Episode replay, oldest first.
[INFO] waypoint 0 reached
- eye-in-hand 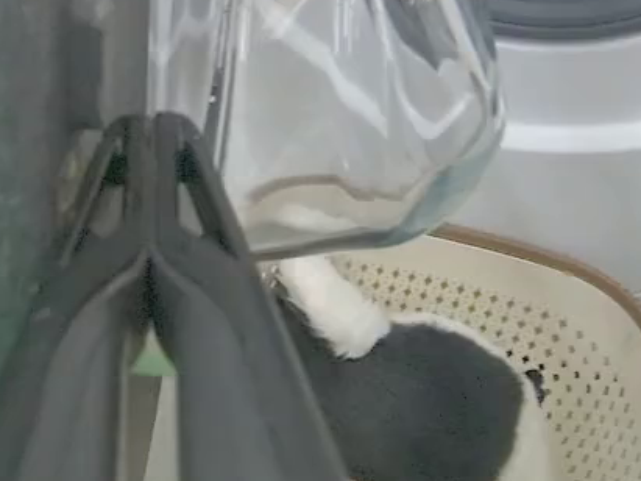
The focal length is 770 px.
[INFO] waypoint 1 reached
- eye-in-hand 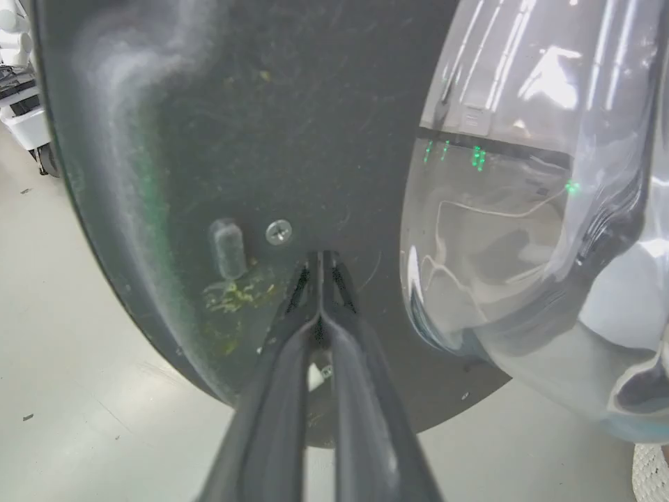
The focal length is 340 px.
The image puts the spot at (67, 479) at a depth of 53.2 cm.
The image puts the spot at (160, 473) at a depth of 53.4 cm.
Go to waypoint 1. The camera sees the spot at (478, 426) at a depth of 52.5 cm.
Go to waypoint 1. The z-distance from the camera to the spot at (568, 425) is 49.6 cm.
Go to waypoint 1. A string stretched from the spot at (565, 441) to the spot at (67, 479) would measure 76.9 cm.
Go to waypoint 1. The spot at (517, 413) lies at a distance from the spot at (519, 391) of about 3.7 cm.
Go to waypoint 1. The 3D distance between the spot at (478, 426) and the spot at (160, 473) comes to 50.3 cm.
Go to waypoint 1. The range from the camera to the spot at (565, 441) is 48.3 cm.
